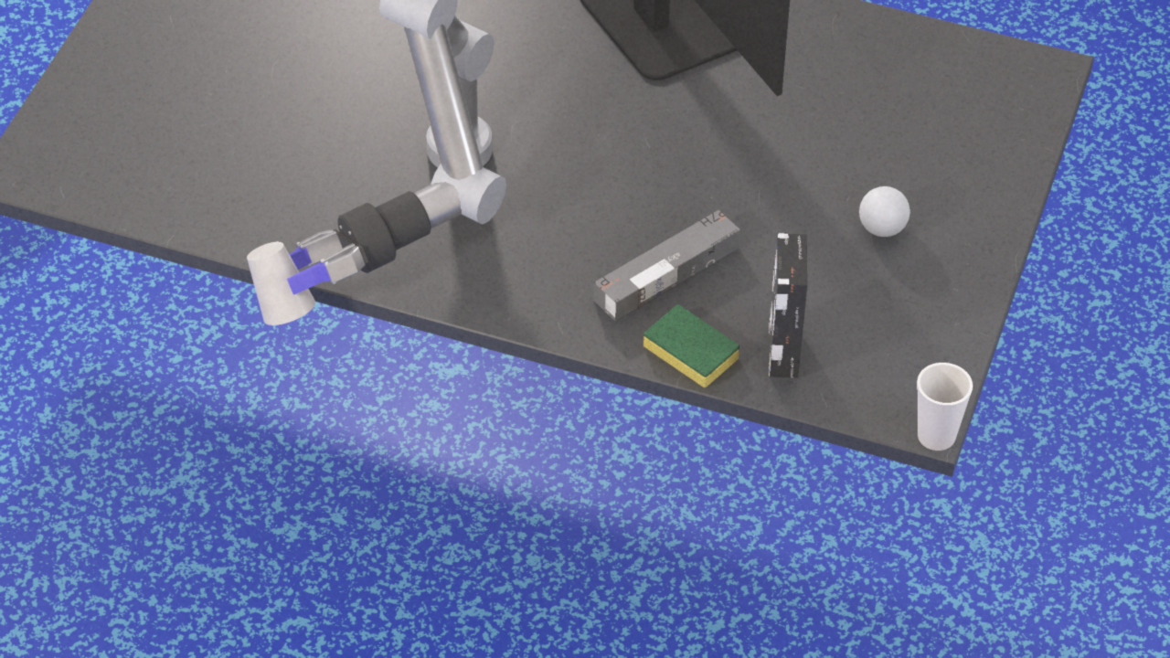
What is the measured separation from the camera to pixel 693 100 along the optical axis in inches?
165.12

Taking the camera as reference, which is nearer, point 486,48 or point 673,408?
point 486,48

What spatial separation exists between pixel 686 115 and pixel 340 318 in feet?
3.15

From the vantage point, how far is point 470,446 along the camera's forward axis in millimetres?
4752

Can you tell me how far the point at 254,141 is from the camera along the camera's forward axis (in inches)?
162.75

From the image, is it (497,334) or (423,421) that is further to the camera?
(423,421)

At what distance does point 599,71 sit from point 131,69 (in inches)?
25.68

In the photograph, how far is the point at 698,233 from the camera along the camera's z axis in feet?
13.06

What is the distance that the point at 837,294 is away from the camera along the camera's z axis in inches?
156.03

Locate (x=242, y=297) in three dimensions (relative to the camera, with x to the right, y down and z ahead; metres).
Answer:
(-0.559, -0.052, 4.950)

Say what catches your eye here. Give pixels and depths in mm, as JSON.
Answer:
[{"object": "box", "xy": [788, 305], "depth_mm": 3764}, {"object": "sponge", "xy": [691, 345], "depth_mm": 3868}]

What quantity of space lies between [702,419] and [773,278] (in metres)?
0.97

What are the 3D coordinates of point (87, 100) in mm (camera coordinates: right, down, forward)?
(-687, -316, 4182)

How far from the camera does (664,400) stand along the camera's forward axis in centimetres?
481.7

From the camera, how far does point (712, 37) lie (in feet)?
13.98

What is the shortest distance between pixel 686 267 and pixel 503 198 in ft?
0.84

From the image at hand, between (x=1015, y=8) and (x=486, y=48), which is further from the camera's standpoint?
(x=1015, y=8)

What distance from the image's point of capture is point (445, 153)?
386.8cm
